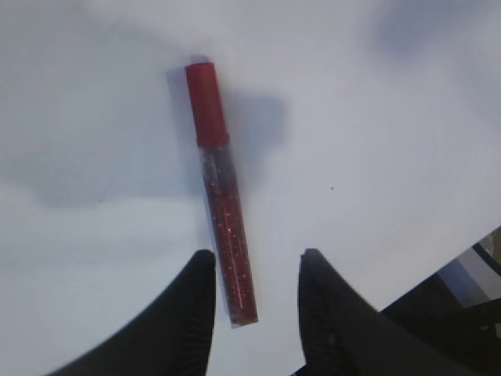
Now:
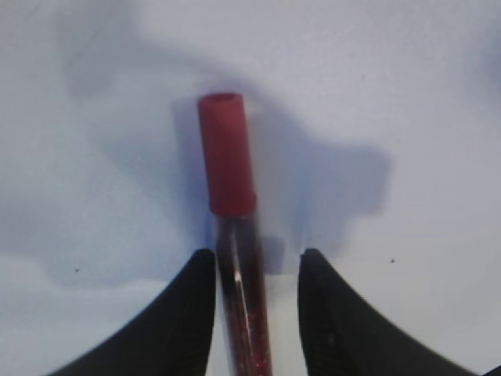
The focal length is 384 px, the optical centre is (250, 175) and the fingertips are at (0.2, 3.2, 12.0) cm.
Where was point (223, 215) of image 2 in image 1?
[207, 147]
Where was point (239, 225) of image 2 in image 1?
[217, 155]
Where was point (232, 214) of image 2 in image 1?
[213, 146]
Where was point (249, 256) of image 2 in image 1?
[226, 178]
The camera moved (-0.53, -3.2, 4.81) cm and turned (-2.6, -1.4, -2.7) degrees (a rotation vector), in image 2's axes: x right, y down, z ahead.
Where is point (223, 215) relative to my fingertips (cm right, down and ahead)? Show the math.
Same point in image 1: (207, 147)
Lens distortion: small
With the camera's turn undone = (207, 147) rotated by (2.6, 1.4, 2.7) degrees = (218, 128)
Shift in y = 128 - 215 = -87 px
Pixels from centre = 128 - 175 = -47 px
Depth = (focal length * move down - pixels from centre * move ahead) / shift = (384 * (-3.2) - (-47) * 4.81) / (-87) = (-1228.8 - (-226.07)) / (-87) = -1002.73 / (-87) = 11.5 cm
Right of the camera = (x - centre x) * depth / focal length = (223 - 250) * 11.5 / 384 = -0.8 cm
Down from the camera = (y - centre y) * depth / focal length = (215 - 175) * 11.5 / 384 = 1.2 cm
From the fingertips = (right, down, depth) - fingertips = (-0.8, 1.2, 11.5) - (0.2, 3.2, 12.0) = (-1.0, -2.0, -0.5) cm
Is that point where the fingertips would close? no
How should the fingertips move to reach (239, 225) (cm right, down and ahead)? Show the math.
Same point in image 1: (217, 155)
Lens distortion: small
With the camera's turn undone = (217, 155) rotated by (2.6, 1.4, 2.7) degrees = (228, 136)
Shift in y = 136 - 225 = -89 px
Pixels from centre = 136 - 175 = -39 px
Depth = (focal length * move down - pixels from centre * move ahead) / shift = (384 * (-3.2) - (-39) * 4.81) / (-89) = (-1228.8 - (-187.59)) / (-89) = -1041.21 / (-89) = 11.7 cm
Right of the camera = (x - centre x) * depth / focal length = (239 - 250) * 11.7 / 384 = -0.3 cm
Down from the camera = (y - centre y) * depth / focal length = (225 - 175) * 11.7 / 384 = 1.5 cm
From the fingertips = (right, down, depth) - fingertips = (-0.3, 1.5, 11.7) - (0.2, 3.2, 12.0) = (-0.5, -1.7, -0.3) cm
Is that point where the fingertips would close? maybe
